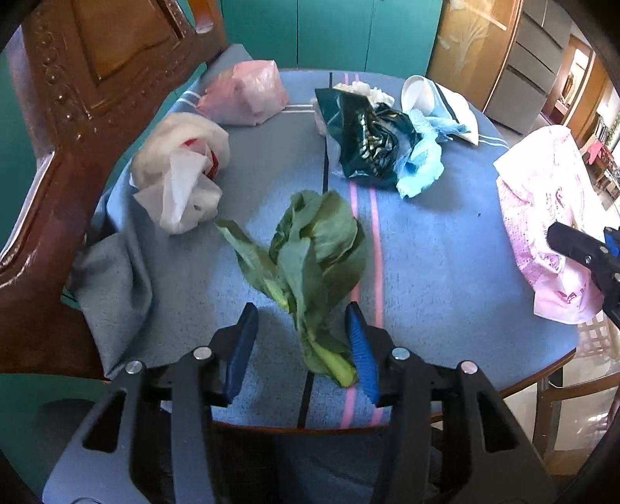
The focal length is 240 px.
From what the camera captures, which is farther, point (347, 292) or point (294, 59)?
point (294, 59)

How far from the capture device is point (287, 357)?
11.2cm

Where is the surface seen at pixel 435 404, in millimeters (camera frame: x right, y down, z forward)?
(74, 84, 93)

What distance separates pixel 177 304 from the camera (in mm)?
127

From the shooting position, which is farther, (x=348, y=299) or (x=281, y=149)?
(x=281, y=149)

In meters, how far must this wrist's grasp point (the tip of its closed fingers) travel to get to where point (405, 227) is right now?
0.090

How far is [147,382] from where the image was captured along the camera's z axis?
0.061 m

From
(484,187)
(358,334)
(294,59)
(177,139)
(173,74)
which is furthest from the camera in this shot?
(294,59)

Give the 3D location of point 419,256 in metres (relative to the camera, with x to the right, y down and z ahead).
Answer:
(0.077, 0.004, 0.140)

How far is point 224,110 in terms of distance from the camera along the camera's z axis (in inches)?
7.66

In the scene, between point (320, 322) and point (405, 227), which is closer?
point (320, 322)

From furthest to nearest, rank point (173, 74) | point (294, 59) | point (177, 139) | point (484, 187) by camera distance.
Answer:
point (294, 59)
point (484, 187)
point (173, 74)
point (177, 139)

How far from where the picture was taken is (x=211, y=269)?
0.454 feet

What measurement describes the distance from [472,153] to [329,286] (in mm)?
229

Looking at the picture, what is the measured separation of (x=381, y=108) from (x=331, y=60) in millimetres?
1451

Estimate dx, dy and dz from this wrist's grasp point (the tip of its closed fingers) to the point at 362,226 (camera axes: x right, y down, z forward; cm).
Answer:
(4.2, -5.0, 2.1)

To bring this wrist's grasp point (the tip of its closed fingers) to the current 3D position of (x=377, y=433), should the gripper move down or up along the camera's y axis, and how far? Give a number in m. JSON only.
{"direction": "down", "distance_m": 0.059}

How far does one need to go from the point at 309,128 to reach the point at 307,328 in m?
0.182

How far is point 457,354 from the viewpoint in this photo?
0.106 metres

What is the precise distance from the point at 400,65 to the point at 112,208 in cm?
169.5

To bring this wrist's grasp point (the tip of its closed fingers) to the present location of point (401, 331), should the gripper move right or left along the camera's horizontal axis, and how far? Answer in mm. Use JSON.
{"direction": "right", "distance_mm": 57}

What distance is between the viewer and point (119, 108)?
10.0 centimetres

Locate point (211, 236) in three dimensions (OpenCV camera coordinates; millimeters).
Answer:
(-58, -9, 150)

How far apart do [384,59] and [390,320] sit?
1631mm

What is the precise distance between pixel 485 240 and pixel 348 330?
0.437 feet

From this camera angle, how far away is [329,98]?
126 millimetres

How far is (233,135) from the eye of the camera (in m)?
0.204
